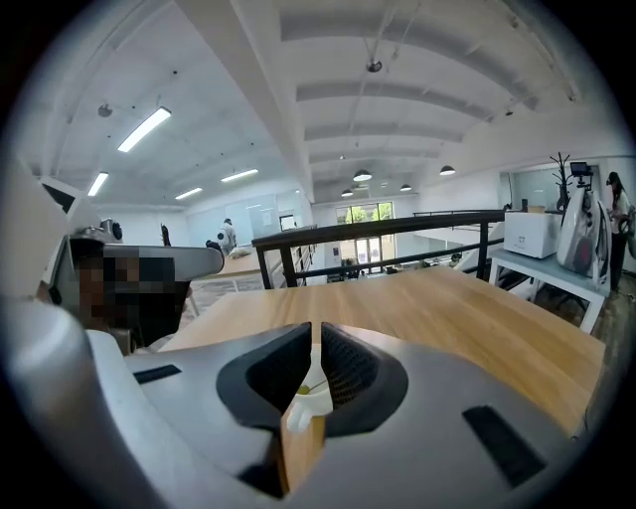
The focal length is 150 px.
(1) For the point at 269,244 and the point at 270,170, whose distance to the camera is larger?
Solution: point at 270,170
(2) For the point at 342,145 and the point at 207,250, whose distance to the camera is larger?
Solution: point at 342,145
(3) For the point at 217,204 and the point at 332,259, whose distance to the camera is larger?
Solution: point at 332,259
